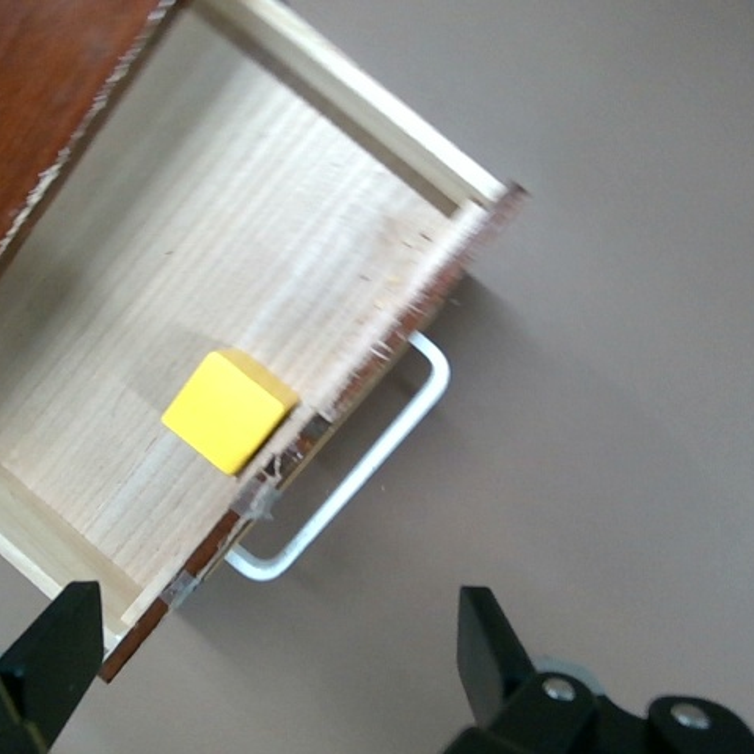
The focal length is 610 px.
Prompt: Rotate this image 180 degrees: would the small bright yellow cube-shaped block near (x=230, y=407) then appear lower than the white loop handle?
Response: Yes.

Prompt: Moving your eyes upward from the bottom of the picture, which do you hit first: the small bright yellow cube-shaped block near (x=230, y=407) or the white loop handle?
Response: The white loop handle.

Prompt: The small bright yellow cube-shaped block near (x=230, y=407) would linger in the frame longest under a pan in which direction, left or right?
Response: Left.

